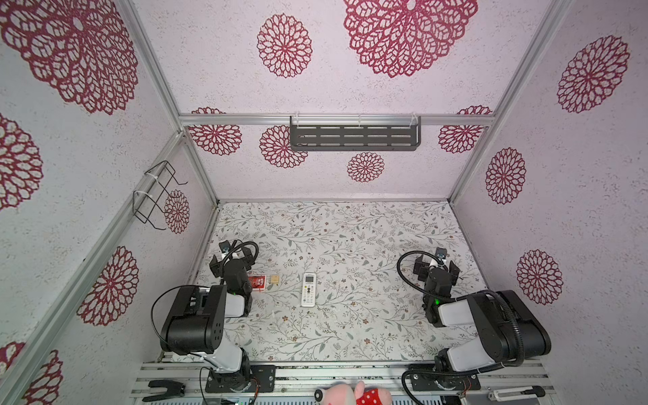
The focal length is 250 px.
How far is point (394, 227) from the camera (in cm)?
113.0
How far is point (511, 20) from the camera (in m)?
0.740
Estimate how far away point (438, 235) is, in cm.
110.7
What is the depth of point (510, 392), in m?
0.723
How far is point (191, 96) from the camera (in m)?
0.892
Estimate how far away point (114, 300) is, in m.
0.681
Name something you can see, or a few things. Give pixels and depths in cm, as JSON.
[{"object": "pink plush toy", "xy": [338, 394], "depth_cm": 67.4}]
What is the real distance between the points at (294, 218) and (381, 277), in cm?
46.9
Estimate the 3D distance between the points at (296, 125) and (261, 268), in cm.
57.2
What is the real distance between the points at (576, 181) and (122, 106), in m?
1.257
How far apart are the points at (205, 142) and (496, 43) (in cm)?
108.5
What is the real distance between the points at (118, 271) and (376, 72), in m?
0.989
